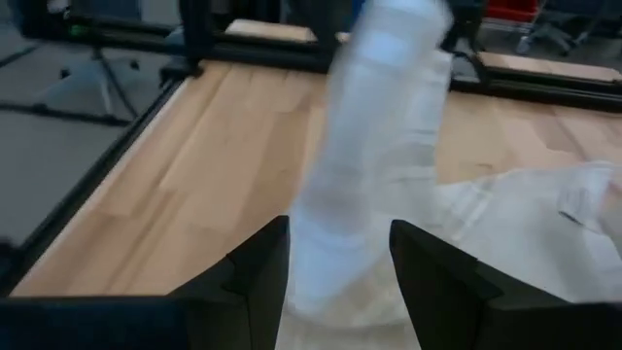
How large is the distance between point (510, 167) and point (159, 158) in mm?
393

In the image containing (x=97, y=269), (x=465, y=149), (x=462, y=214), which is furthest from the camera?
(x=465, y=149)

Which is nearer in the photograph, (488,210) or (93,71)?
(488,210)

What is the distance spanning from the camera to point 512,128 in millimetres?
429

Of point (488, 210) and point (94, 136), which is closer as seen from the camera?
point (488, 210)

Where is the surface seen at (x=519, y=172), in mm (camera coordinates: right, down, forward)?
(240, -5, 360)

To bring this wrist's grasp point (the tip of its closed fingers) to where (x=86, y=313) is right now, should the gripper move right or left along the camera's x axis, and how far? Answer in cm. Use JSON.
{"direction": "left", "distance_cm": 3.5}

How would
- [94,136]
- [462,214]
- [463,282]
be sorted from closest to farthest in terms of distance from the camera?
[463,282] < [462,214] < [94,136]

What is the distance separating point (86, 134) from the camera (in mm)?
1495

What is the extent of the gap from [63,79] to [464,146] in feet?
7.317

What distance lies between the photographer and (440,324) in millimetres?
73

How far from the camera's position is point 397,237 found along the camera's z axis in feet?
0.319

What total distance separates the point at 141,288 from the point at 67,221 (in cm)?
9.9

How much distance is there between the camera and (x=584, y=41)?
10.313 feet

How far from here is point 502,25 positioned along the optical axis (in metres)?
3.004

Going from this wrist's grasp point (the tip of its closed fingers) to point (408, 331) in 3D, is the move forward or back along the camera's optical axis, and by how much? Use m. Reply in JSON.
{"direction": "forward", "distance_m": 0.113}

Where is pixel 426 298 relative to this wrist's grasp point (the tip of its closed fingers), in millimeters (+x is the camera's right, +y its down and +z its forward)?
(19, 13, -29)

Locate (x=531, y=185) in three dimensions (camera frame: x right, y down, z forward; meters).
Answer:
(0.243, 0.010, 0.346)

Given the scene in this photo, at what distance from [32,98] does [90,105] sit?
320 mm

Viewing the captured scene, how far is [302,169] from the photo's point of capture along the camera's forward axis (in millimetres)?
334

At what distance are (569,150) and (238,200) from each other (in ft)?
1.378

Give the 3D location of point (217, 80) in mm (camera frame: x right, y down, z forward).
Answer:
(-136, -139, 453)

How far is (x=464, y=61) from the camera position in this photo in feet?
1.686

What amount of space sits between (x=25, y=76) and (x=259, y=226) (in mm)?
2313

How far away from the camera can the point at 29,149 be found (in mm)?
1395

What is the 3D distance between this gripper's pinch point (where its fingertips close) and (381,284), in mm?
148
